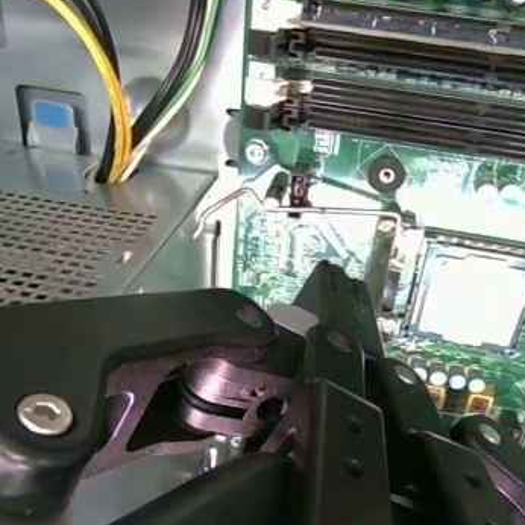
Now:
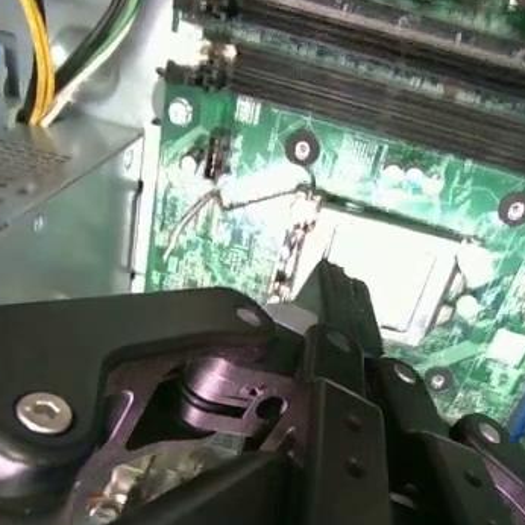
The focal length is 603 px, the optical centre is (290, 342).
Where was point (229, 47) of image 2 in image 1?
[305, 83]
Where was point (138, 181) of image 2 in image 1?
[216, 223]
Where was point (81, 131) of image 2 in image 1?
[157, 182]
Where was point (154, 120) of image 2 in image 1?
[227, 161]
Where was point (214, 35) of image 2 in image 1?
[287, 72]
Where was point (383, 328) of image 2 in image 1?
[482, 348]
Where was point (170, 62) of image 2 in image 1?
[246, 106]
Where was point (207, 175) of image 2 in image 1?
[289, 212]
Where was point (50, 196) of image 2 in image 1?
[146, 263]
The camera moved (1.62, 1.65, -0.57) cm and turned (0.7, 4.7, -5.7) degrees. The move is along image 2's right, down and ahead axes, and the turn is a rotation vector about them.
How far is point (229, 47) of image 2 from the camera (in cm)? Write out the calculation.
In image 1: (305, 83)
Lens distortion: small
With the camera's turn undone = (305, 83) rotated by (-0.7, -4.7, 5.7) degrees = (281, 92)
Disparity in x = 281 - 229 = 52 px
Pixels from centre = 281 - 290 = -9 px
Depth = (focal length * move right - pixels from centre * move ahead) / disparity = (603 * 1.62 - (-9) * (-0.57)) / 52 = (976.86 - 5.13) / 52 = 971.73 / 52 = 18.7 cm
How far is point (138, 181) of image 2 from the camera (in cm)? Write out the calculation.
In image 1: (216, 223)
Lens distortion: small
With the camera's turn undone = (216, 223) rotated by (-0.7, -4.7, 5.7) degrees = (178, 220)
Disparity in x = 178 - 138 = 40 px
Pixels from centre = 178 - 290 = -112 px
Depth = (focal length * move right - pixels from centre * move ahead) / disparity = (603 * 1.62 - (-112) * (-0.57)) / 40 = (976.86 - 63.84) / 40 = 913.02 / 40 = 22.8 cm
